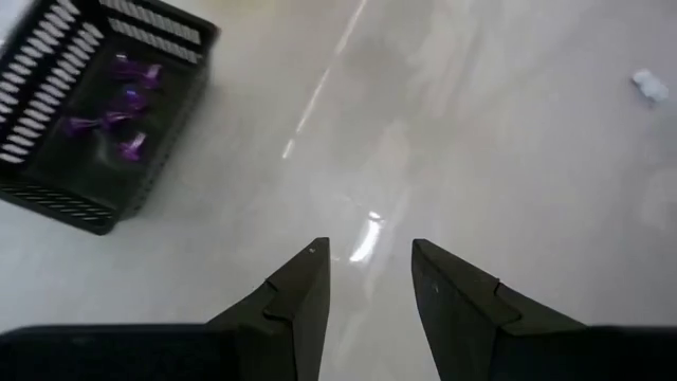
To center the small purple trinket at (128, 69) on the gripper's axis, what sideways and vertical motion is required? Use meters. left: 0.179 meters, then up: 0.056 meters
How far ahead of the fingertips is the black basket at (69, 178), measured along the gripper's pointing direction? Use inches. about 5.5 inches
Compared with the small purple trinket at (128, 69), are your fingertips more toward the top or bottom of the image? bottom
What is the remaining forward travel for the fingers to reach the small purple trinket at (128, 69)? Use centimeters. about 18.8 centimeters
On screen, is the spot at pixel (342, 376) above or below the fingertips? below
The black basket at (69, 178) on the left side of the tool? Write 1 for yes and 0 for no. 1
